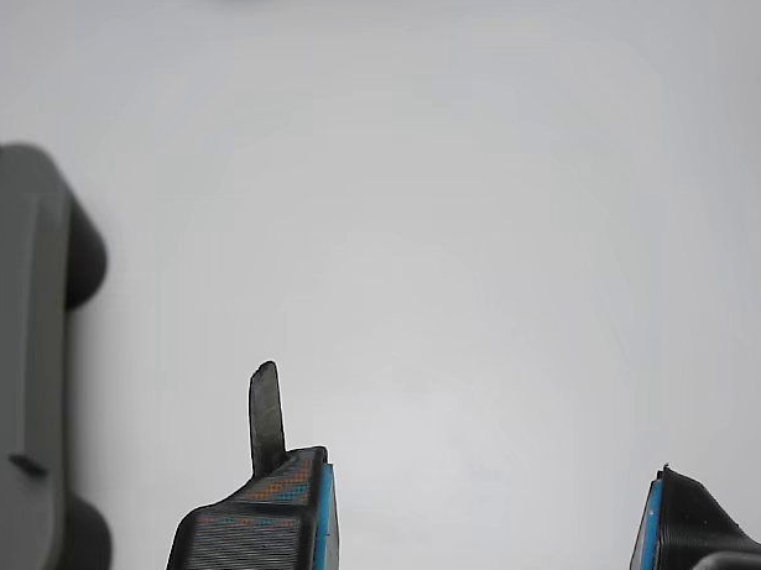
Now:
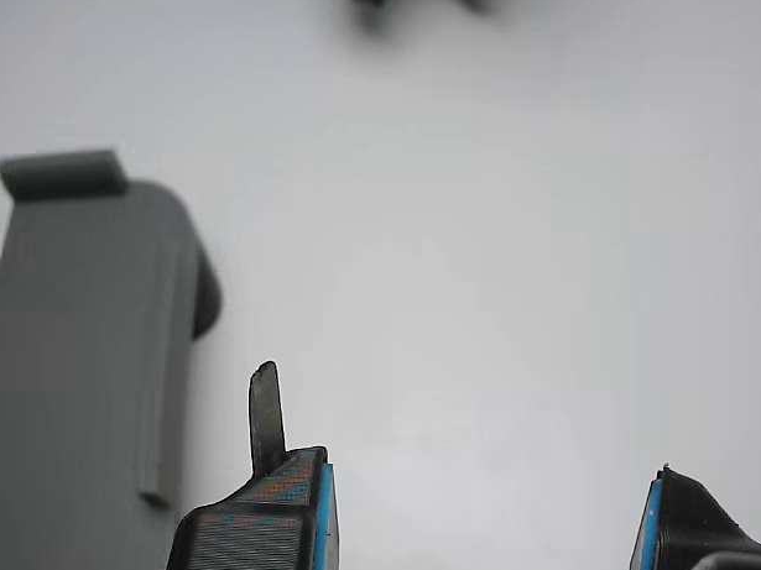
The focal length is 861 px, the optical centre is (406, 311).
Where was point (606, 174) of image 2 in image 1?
[493, 76]
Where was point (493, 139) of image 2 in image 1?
[368, 59]
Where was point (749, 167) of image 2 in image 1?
[650, 50]
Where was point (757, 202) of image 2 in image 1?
[664, 83]
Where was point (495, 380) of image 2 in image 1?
[393, 300]
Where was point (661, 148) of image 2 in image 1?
[550, 44]
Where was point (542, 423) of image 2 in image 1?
[450, 339]
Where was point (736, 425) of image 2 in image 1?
[673, 317]
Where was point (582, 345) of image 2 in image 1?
[485, 251]
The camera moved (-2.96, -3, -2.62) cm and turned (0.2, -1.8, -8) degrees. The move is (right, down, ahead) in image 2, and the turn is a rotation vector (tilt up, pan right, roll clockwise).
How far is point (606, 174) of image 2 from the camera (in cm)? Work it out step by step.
Match in image 1: (493, 76)
Lens distortion: too large to triangulate
Depth by eye ~ 37.8 cm
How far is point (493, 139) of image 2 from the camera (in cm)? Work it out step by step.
Match in image 1: (368, 59)
Lens distortion: too large to triangulate
Depth by eye ~ 38.7 cm
